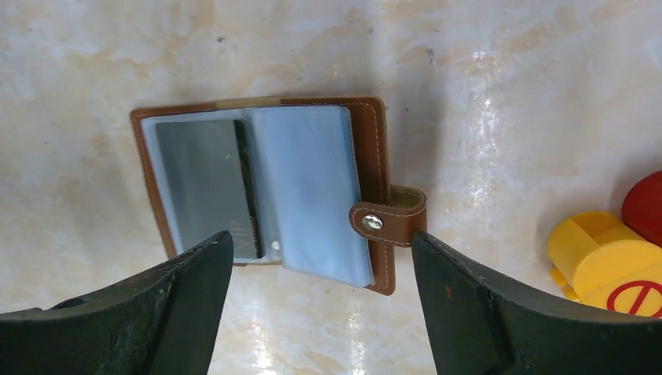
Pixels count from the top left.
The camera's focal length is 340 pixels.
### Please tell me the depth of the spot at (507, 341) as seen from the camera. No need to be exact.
7 centimeters

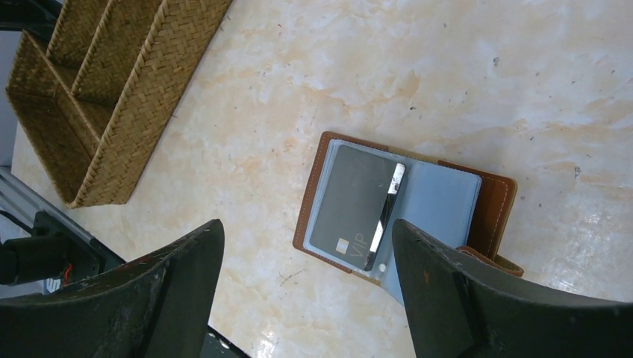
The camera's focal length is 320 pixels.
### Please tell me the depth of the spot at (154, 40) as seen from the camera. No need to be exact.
29 centimeters

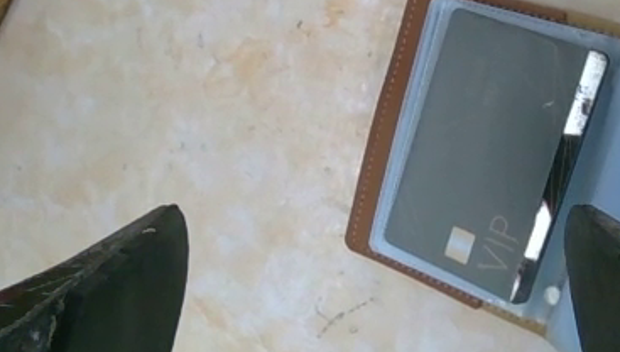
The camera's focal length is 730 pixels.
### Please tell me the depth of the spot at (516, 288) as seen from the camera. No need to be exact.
23 centimeters

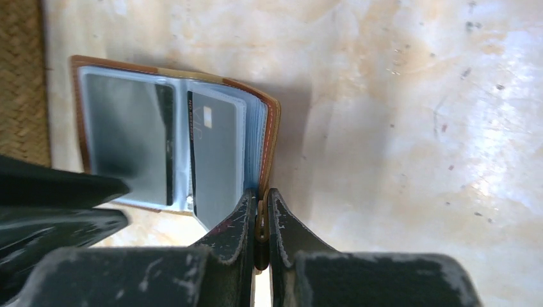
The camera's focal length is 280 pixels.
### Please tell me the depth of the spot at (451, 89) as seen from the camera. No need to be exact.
12 centimeters

